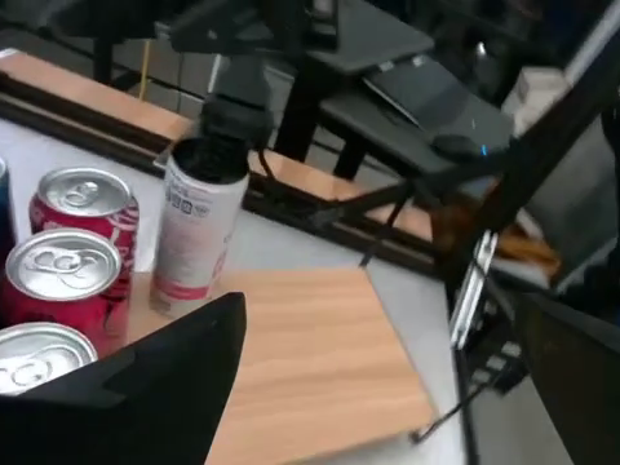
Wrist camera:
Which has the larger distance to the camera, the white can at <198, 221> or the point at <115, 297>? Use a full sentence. Ranking the white can at <198, 221> and the point at <115, 297> by depth, the farther comes out as the white can at <198, 221>.
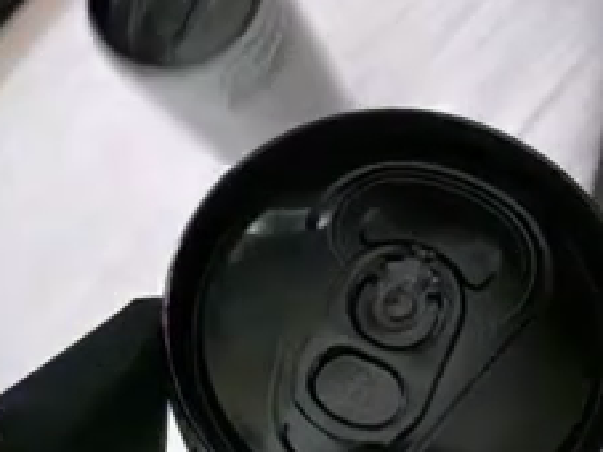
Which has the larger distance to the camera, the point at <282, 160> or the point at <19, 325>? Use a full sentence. Ranking the point at <282, 160> and the point at <19, 325> by depth, the farther comes out as the point at <19, 325>.
